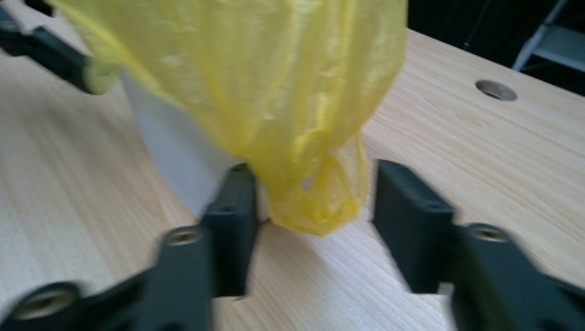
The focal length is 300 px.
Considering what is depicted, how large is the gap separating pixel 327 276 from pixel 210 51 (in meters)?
0.142

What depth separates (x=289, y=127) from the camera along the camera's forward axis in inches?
3.73

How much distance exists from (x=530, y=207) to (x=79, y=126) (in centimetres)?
37.1

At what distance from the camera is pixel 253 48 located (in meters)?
0.087

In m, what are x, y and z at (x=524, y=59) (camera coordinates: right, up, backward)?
(1.236, 0.564, -1.570)

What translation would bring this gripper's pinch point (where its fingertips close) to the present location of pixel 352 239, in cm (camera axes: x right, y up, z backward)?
(3.1, -4.0, -8.5)

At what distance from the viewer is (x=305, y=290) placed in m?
0.171

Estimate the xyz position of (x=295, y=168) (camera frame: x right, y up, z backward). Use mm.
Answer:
(2, -1, -104)

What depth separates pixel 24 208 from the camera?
0.189m

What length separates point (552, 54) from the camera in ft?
4.896

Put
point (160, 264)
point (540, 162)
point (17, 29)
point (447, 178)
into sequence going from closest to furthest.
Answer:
1. point (160, 264)
2. point (17, 29)
3. point (447, 178)
4. point (540, 162)

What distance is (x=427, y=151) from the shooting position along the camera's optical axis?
27.0cm

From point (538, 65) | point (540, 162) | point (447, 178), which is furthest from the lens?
point (538, 65)

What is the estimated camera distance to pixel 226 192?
3.32 inches

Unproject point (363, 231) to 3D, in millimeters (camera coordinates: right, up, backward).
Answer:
(49, -44, -203)

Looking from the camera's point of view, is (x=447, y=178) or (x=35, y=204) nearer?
(x=35, y=204)

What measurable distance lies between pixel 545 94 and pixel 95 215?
49.7 cm

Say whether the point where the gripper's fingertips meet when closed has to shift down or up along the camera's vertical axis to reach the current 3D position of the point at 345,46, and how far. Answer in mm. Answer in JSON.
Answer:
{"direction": "up", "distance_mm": 45}

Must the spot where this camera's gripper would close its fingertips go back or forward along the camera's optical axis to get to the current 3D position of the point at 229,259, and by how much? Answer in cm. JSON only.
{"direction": "back", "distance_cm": 3.6}

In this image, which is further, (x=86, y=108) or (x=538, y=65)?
(x=538, y=65)

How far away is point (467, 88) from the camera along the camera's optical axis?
1.192 ft

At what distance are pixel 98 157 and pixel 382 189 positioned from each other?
0.720ft

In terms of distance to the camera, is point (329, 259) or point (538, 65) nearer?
point (329, 259)

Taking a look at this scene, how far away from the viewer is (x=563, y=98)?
37.1cm

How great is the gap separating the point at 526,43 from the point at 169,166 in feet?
6.494

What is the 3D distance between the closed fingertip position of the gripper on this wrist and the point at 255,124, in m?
0.035

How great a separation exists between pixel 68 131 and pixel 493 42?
7.195ft
